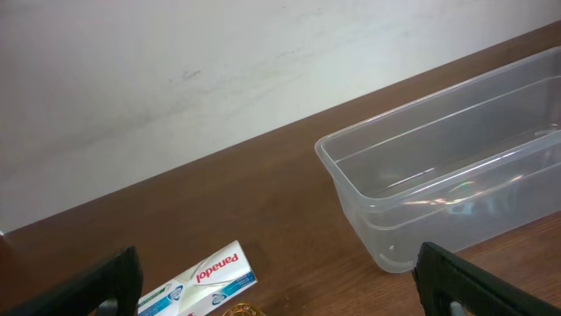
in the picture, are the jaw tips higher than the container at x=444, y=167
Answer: no
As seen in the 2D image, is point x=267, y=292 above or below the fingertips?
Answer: below
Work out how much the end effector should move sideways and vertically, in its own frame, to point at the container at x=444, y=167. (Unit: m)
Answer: 0.206 meters to the right; 0.094 meters down
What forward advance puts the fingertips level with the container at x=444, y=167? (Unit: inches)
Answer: 9.7 inches
